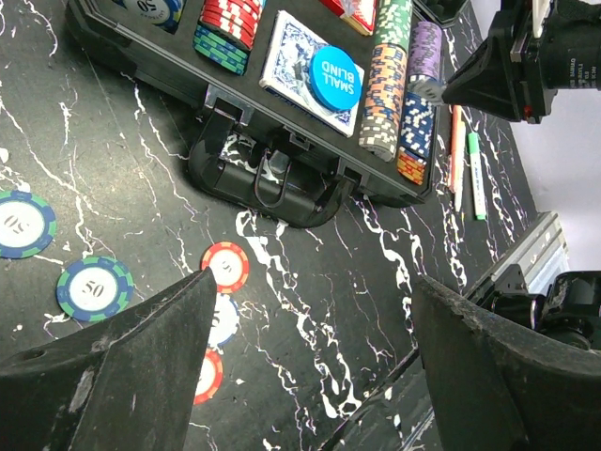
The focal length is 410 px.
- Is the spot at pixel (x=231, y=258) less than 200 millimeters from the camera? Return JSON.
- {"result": false}
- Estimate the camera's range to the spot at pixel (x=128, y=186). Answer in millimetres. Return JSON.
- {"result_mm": 283}
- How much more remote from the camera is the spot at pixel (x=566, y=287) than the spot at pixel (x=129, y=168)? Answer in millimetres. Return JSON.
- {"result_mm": 167}
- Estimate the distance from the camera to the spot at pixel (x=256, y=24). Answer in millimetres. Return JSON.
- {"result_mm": 290}
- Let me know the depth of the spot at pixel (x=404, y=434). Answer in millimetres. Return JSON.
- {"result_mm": 417}
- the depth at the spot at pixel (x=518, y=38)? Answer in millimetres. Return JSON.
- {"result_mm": 273}
